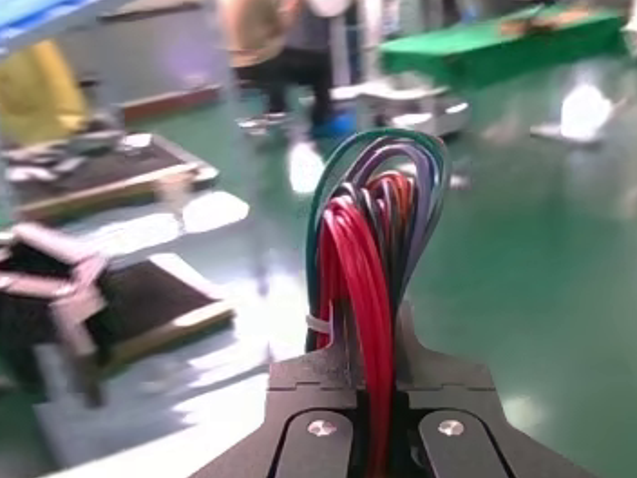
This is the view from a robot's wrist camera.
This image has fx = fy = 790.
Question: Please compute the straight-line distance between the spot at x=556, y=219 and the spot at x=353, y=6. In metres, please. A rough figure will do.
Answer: 2.2 m.

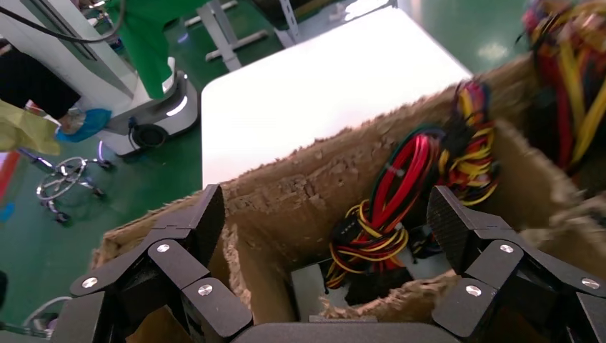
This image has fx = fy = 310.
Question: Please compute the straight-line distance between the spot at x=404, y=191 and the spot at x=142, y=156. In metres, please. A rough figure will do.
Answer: 2.0 m.

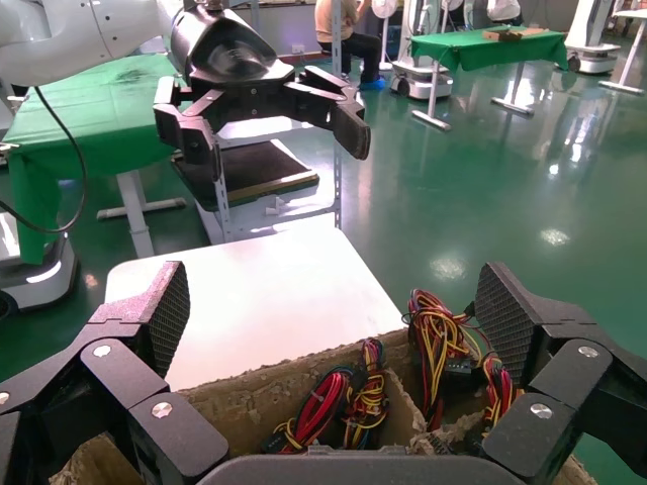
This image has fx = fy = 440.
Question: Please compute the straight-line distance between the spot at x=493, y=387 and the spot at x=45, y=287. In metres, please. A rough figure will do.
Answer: 1.9 m.

